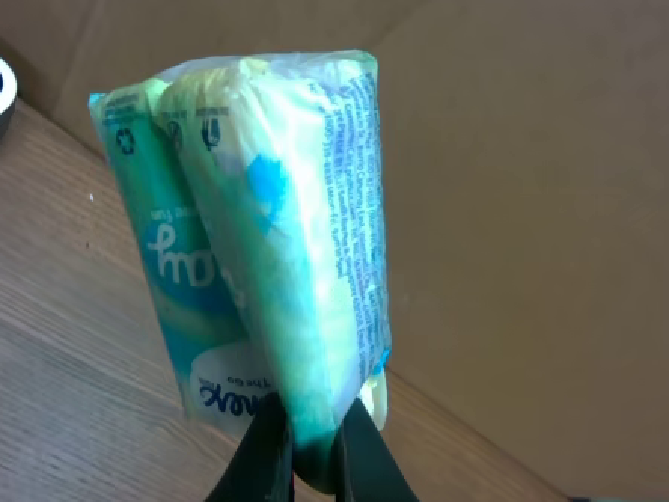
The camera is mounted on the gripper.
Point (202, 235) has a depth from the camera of 8.5 cm.
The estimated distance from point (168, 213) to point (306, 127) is 3.1 cm.
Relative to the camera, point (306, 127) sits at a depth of 7.1 cm.
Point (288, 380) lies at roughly 7.7 cm from the camera.
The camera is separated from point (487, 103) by 28.6 cm.
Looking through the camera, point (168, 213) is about 8.5 cm away.
